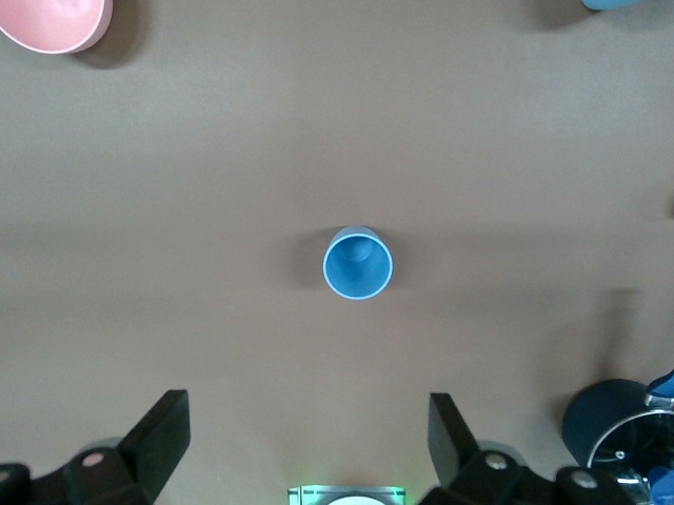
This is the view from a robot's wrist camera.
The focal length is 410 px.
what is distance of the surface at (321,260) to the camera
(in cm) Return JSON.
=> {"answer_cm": 56.9}
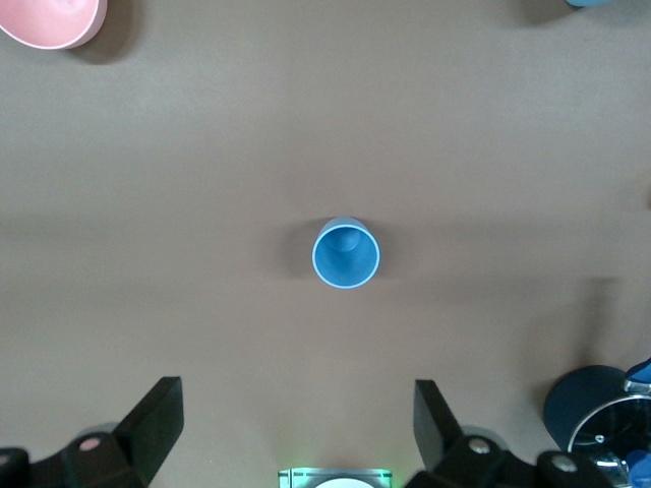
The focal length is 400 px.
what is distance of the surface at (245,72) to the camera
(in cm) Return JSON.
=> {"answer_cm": 50.1}
